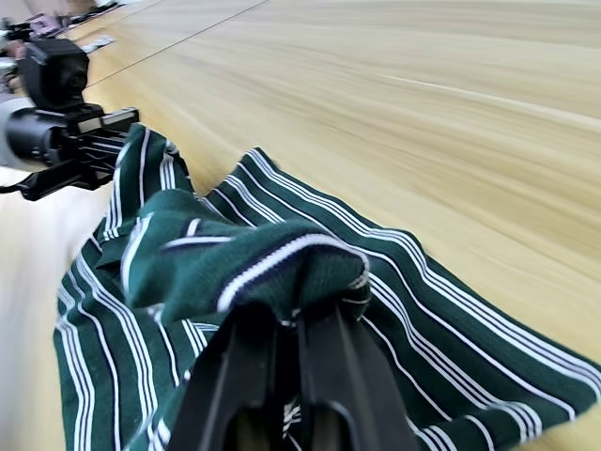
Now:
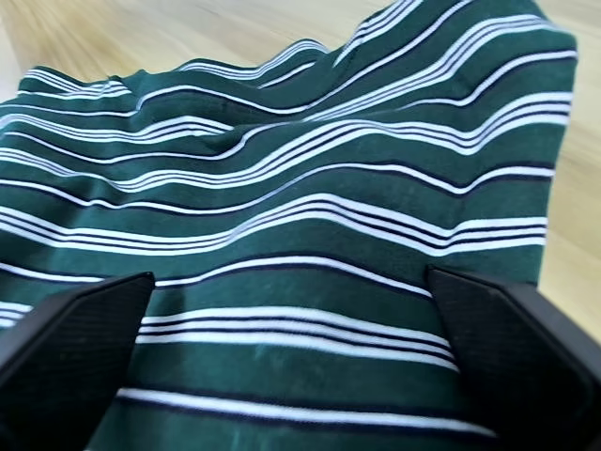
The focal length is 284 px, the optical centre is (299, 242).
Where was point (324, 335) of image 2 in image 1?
out of view
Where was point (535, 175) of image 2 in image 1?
out of view
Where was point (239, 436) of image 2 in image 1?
out of view
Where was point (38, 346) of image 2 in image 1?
on the gripper
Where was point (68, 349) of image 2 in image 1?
on the gripper
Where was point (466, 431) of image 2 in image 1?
out of view
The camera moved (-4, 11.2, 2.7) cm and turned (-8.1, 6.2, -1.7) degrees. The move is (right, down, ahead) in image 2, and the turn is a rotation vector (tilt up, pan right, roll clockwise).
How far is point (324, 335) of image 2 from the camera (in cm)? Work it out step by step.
In image 1: out of view, so can't triangulate
Depth: about 7.4 cm
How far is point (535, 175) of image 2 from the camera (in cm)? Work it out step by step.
In image 1: out of view, so can't triangulate
Depth: about 9.5 cm
